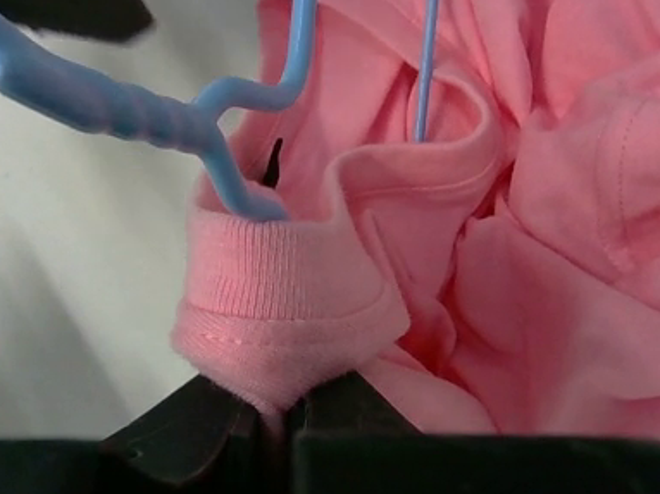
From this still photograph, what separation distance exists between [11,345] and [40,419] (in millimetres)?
46

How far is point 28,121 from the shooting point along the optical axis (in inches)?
12.91

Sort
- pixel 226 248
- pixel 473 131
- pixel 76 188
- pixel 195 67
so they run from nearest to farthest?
1. pixel 226 248
2. pixel 473 131
3. pixel 195 67
4. pixel 76 188

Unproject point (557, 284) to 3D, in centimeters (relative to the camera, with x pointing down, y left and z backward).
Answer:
(1.1, -6.4, -19.1)

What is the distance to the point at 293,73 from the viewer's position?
17.8cm

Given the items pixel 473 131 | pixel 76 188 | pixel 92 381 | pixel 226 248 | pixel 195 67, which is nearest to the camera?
pixel 226 248

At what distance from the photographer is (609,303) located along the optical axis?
0.596ft

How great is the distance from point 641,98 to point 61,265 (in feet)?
0.911

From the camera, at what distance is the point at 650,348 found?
17.6 centimetres

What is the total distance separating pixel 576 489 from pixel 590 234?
0.167 metres

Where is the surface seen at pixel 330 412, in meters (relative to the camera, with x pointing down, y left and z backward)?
(0.022, 0.000, -0.089)

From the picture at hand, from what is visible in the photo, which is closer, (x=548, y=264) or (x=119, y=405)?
(x=548, y=264)

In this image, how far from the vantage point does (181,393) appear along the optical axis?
97 millimetres

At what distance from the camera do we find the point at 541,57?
20.4 centimetres

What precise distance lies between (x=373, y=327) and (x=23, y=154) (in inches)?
11.22

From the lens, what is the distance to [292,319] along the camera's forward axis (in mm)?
99

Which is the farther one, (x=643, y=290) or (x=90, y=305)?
(x=90, y=305)

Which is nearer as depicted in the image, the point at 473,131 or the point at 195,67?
the point at 473,131

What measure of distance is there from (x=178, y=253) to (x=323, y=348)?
21.7 centimetres

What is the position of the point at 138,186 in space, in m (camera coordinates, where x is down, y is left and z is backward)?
(-0.027, 0.088, -0.306)

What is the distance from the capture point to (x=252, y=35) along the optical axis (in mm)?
264

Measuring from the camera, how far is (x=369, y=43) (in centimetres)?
22.3
